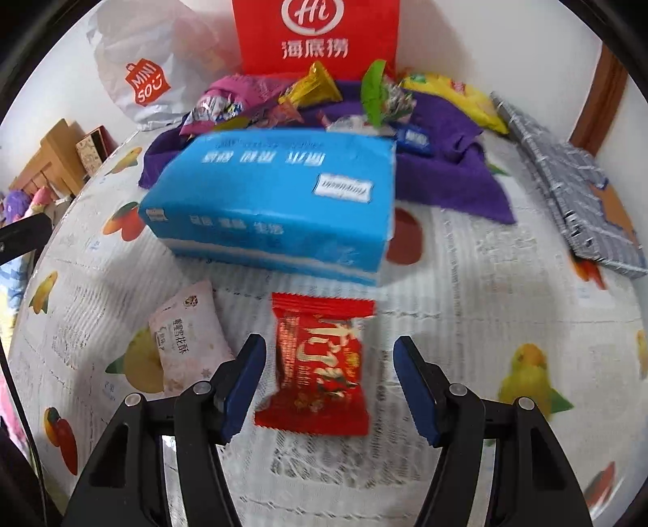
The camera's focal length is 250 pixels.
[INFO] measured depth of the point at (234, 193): 115 millimeters.
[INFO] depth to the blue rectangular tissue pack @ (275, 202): 111 millimeters.
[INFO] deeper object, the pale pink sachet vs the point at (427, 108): The point at (427, 108).
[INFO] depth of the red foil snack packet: 108 millimeters.
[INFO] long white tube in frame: No.
